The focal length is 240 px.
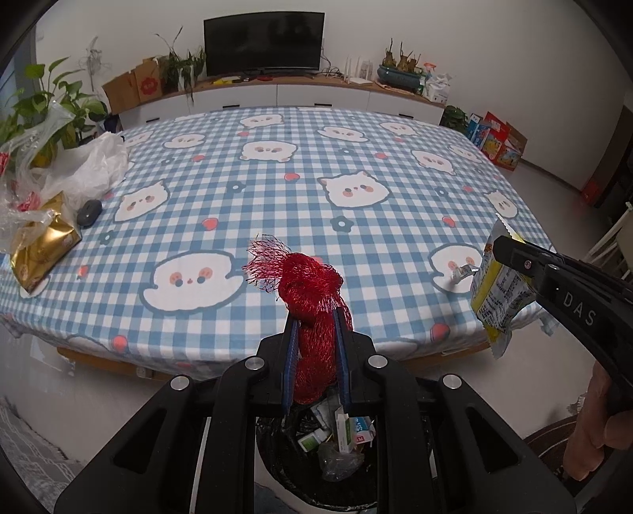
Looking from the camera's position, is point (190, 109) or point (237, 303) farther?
point (190, 109)

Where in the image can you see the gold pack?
[42,245]

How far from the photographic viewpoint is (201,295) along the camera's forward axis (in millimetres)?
230

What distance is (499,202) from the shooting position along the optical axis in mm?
393

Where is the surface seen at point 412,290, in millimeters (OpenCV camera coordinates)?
(109, 35, 254)

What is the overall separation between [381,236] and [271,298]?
0.511 ft

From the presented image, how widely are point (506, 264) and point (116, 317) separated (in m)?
0.363

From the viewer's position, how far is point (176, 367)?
206 millimetres

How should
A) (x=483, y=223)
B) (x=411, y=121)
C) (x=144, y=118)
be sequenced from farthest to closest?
(x=144, y=118)
(x=411, y=121)
(x=483, y=223)

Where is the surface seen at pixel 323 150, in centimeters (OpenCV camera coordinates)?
(1.6, -19.9, 41.3)

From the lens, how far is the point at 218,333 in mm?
209

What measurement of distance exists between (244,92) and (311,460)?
5.463 ft

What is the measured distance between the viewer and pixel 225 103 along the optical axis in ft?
3.910

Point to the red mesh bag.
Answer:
(313, 301)

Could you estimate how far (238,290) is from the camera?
0.237 meters

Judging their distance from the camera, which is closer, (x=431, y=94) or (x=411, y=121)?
(x=411, y=121)

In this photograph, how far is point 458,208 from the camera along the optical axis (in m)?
0.355

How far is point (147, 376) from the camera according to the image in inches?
15.44

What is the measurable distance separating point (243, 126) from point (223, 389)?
537 mm
